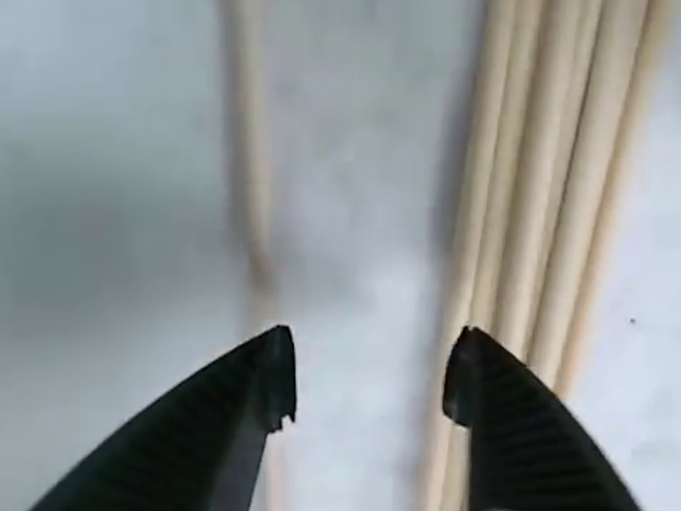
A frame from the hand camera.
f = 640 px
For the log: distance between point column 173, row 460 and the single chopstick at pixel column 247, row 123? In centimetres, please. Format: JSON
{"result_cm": 7.4}
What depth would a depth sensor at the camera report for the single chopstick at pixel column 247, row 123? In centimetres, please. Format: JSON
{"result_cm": 13.9}
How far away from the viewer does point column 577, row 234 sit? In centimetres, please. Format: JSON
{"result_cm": 14.8}
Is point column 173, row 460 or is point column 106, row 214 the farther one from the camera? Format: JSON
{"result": "point column 106, row 214"}
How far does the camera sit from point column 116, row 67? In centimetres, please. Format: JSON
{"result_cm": 13.5}
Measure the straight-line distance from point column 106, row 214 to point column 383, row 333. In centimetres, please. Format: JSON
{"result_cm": 6.7}
